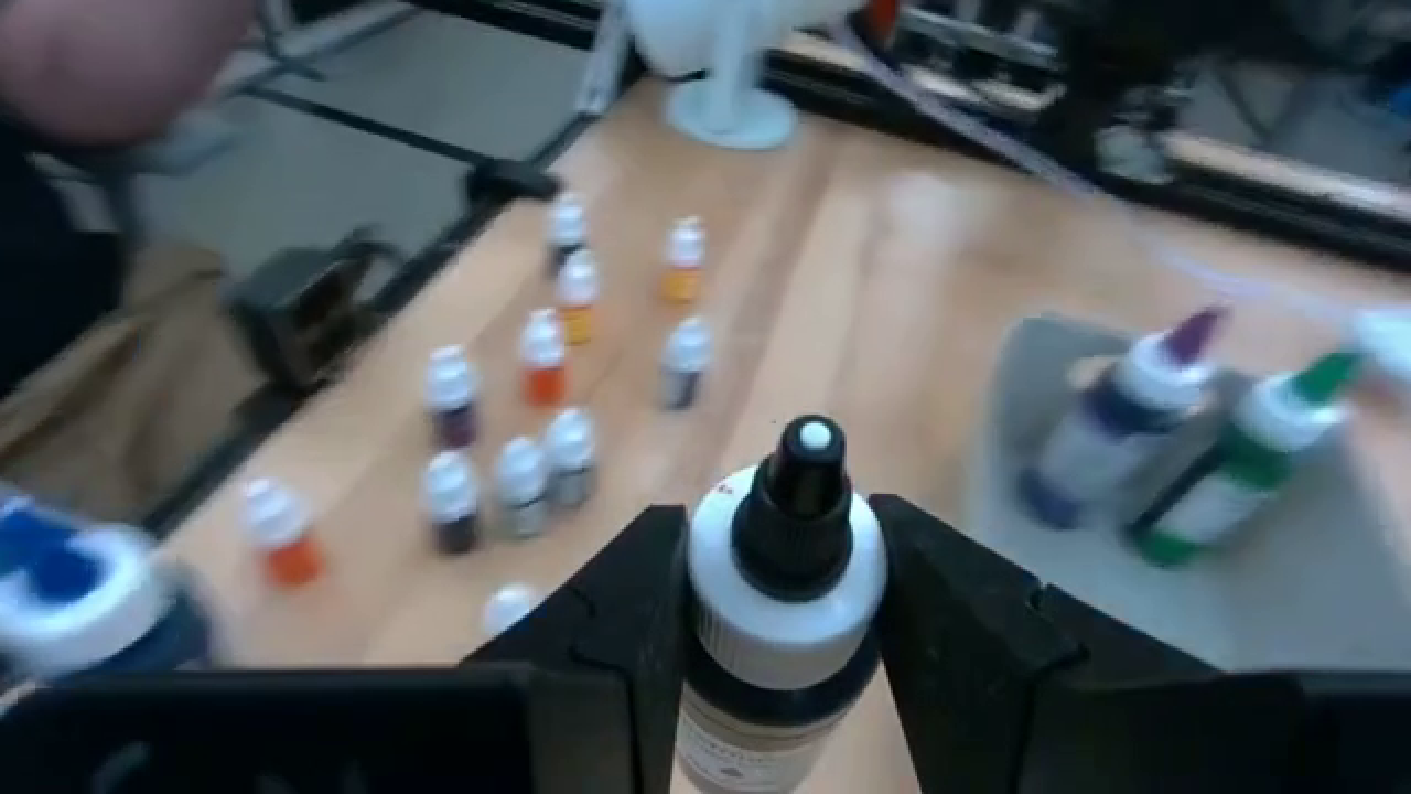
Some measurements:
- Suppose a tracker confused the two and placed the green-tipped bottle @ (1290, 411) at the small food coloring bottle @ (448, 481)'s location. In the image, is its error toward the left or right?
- left
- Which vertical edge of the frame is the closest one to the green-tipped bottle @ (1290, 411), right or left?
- right
